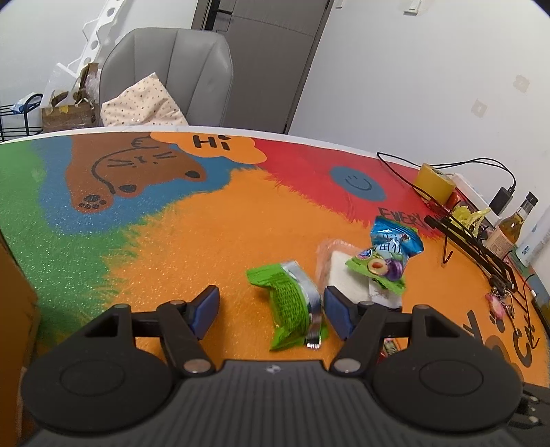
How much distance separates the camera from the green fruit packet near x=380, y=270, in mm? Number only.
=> 163
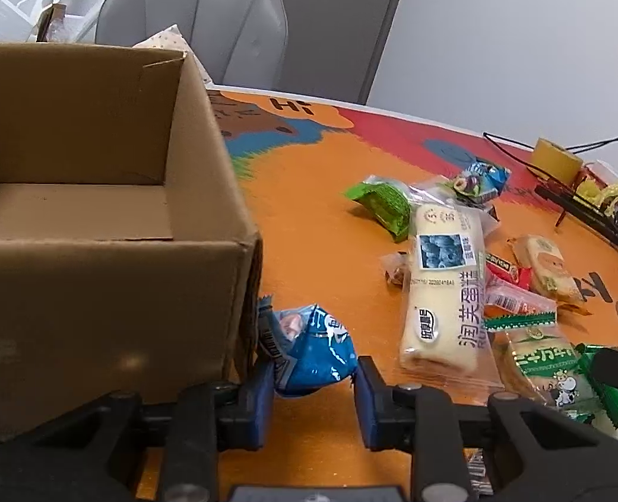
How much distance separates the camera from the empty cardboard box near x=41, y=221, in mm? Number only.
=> 233
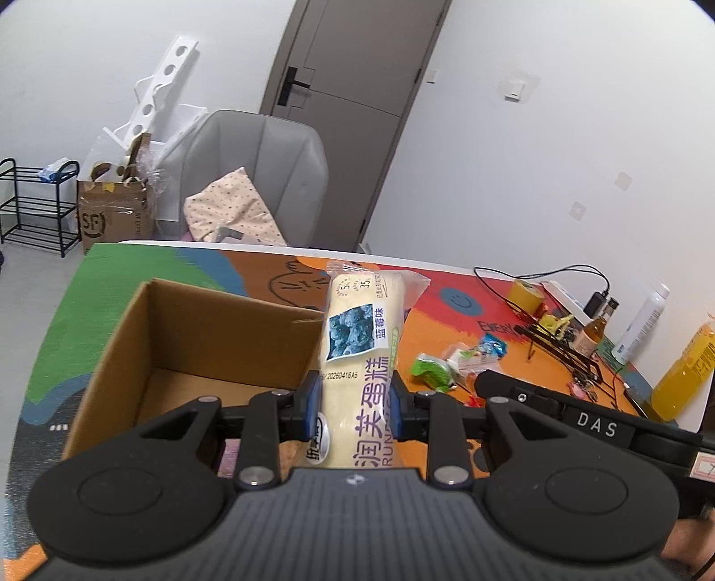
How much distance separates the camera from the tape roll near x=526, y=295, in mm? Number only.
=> 655
